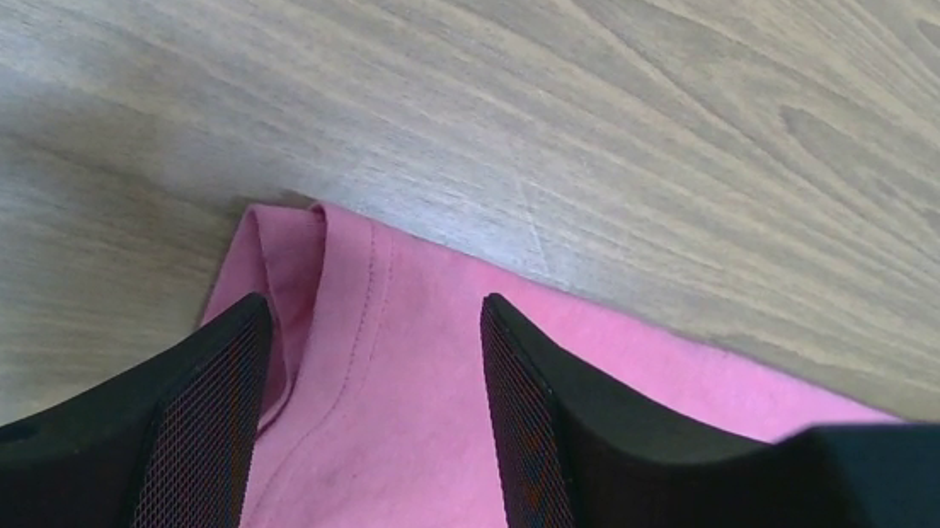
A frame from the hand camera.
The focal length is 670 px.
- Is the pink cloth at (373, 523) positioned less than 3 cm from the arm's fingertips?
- no
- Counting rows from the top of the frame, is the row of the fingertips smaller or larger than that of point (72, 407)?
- smaller
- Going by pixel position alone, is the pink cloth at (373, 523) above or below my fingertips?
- below
